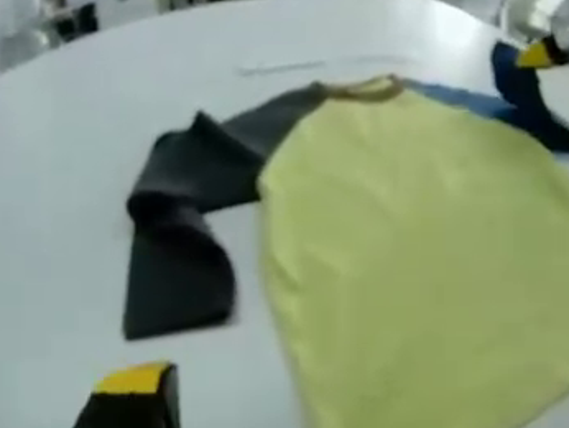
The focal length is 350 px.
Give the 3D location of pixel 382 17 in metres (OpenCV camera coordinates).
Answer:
(0.211, -0.485, 0.737)

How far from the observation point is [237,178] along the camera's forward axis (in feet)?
1.027

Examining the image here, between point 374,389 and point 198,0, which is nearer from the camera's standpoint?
point 374,389

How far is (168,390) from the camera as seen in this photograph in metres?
0.096

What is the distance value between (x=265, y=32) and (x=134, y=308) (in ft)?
1.975

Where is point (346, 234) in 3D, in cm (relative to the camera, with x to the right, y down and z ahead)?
(4.7, 1.6, 26.3)

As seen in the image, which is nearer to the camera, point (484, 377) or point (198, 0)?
point (484, 377)

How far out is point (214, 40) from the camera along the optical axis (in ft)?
2.059

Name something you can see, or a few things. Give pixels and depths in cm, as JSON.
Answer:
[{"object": "blue sleeve", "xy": [531, 106], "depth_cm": 33.7}, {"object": "garment", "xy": [433, 262], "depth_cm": 23.8}]

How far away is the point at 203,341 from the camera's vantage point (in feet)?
0.699

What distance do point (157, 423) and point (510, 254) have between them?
0.882 ft

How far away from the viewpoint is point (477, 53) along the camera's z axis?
1.905 ft

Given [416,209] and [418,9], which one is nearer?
[416,209]

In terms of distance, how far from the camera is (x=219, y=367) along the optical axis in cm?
20.0

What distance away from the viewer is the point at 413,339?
198mm

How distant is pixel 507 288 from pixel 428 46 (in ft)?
1.805

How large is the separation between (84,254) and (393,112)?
0.361m

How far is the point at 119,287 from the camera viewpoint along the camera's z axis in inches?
9.68
